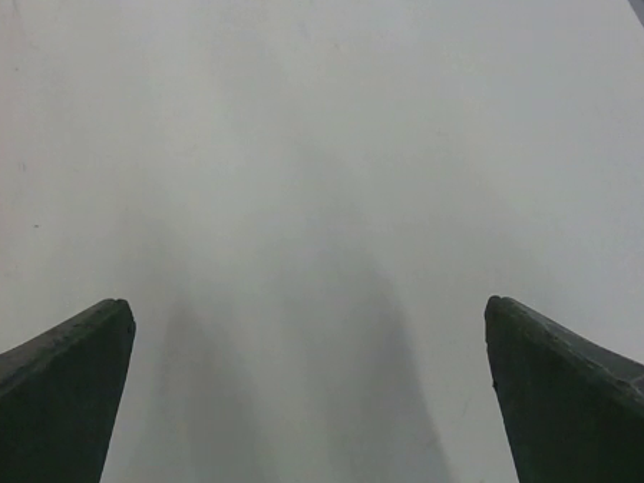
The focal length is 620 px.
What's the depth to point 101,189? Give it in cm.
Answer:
Approximately 19.8 cm.
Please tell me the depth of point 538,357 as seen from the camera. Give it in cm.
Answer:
About 11.7 cm from the camera.
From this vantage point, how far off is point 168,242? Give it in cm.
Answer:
Depth: 19.6 cm.
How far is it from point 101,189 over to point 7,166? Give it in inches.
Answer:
Somewhere around 1.2 in.
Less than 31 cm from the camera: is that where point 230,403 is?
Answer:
Yes.
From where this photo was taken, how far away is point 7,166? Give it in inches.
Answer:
Looks like 7.7 in.
